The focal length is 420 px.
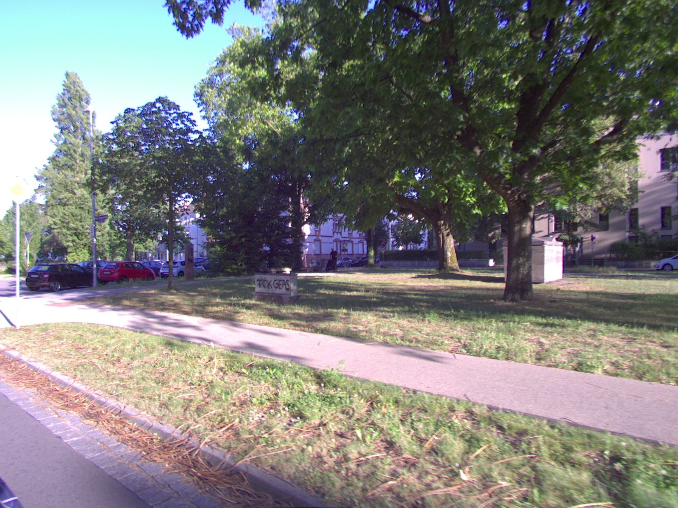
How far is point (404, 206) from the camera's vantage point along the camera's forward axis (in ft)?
79.4

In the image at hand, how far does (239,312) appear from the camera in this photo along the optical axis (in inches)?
368

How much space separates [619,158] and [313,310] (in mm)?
6300

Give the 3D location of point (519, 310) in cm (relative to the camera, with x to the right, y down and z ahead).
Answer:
(353, 109, 859)

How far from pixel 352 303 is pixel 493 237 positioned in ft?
132

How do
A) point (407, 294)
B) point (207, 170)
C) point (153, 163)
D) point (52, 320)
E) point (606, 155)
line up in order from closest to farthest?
point (606, 155) → point (52, 320) → point (407, 294) → point (153, 163) → point (207, 170)

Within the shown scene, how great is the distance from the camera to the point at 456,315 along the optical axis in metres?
8.16

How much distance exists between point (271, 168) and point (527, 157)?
1710cm

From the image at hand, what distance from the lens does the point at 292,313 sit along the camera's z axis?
905 cm

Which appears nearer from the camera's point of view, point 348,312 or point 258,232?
point 348,312

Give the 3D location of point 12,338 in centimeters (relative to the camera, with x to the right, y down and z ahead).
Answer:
(-571, 143, 702)

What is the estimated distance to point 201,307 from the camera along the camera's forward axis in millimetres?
10477

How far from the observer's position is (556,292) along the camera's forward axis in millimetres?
12499

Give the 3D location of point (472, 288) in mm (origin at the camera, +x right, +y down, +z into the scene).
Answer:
(4101, 1048, 13362)

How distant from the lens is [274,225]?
1122 inches

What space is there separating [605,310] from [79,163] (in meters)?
47.3

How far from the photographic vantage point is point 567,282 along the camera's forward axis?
16.4 m

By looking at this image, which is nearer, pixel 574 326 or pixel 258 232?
pixel 574 326

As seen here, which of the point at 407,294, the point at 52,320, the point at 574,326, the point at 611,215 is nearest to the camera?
the point at 574,326

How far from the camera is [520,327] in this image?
687 centimetres

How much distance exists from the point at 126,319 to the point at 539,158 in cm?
966

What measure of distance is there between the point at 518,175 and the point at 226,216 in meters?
22.6

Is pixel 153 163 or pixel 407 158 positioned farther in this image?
pixel 153 163
